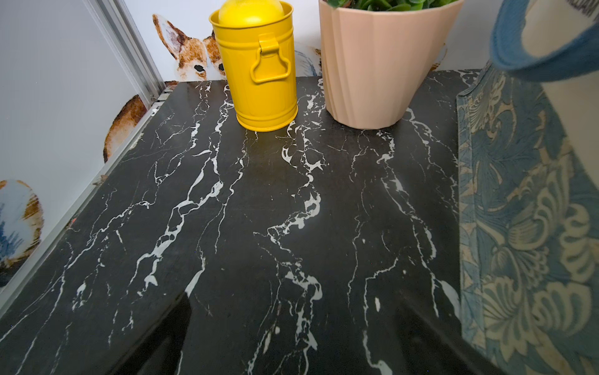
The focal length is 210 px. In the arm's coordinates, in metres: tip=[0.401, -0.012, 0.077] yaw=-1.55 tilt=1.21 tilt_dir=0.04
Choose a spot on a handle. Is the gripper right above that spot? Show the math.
Handle: pixel (269, 48)
Going straight down, the gripper lands at: (297, 331)
Offset right in the picture: about -0.023 m
Offset up in the picture: about 0.209 m
Picture right, in the arm's axes = (cos(yaw), sin(yaw)) = (cos(-1.55), sin(-1.55)) = (0.021, -1.000)
Picture up, in the arm's axes = (-sin(yaw), cos(yaw)) = (1.000, 0.021)
Move = offset right * picture right + offset up * picture up = -0.023 * (0.021, -1.000) + 0.209 * (1.000, 0.021) = (0.209, 0.027) m
New position = tip + move = (0.401, -0.012) + (0.209, 0.027) = (0.610, 0.015) m
Distance to move = sqrt(0.209^2 + 0.027^2) = 0.211 m
Lined up (within 0.02 m)? 0.211 >= 0.02, so no
